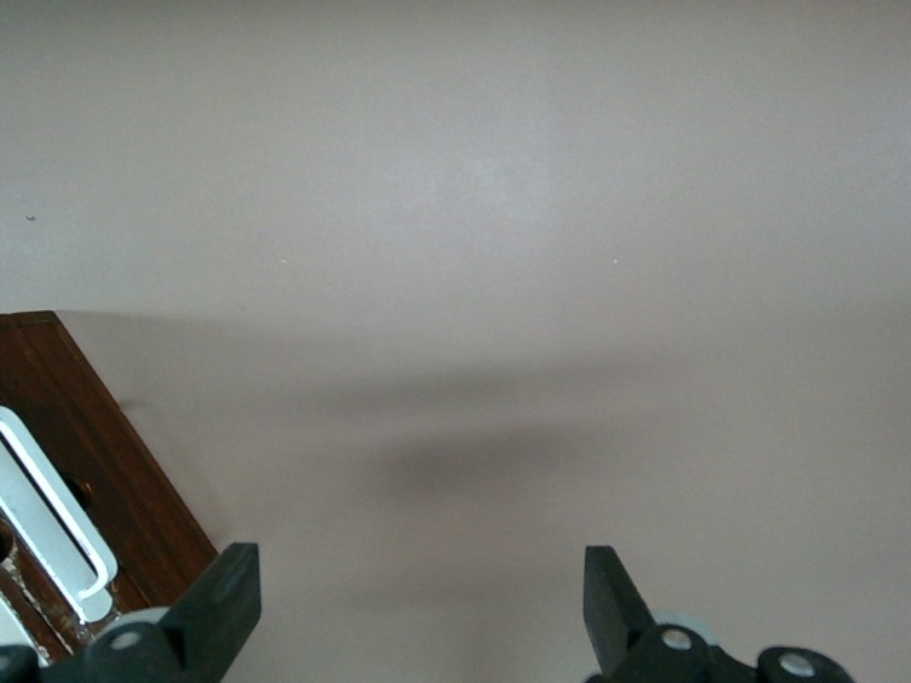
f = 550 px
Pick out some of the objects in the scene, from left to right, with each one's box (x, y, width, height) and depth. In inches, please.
- white plastic handle: [0, 407, 118, 215], 17.3 in
- dark brown wooden box: [0, 312, 216, 350], 21.1 in

